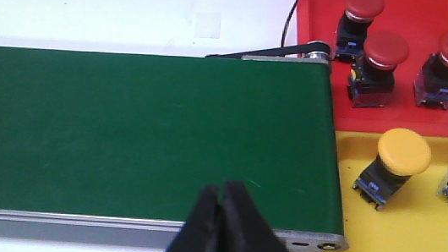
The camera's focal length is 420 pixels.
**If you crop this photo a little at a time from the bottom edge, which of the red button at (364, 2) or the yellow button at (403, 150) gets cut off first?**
the yellow button

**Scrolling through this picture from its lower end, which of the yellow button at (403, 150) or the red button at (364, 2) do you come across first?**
the yellow button

